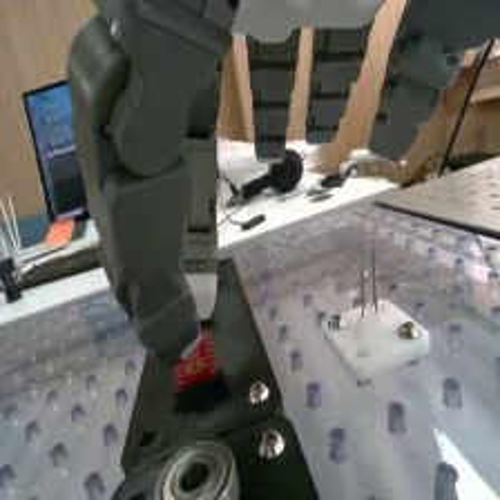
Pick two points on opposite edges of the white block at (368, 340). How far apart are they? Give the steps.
Real span ≈ 3.8 cm
Edge pixels: (337, 353), (413, 322)
Span in pixels = √((413 - 337)² + (353 - 322)²) = 82 px
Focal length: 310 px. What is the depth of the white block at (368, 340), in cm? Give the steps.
Distance = focal length · real span / span in pixels = 310 · 3.8 / 82 = 14.4 cm
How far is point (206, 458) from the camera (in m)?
0.091
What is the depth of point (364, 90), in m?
2.690
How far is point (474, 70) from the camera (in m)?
2.573
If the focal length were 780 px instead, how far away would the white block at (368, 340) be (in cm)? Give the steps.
Distance = focal length · real span / span in pixels = 780 · 3.8 / 82 = 36.1 cm
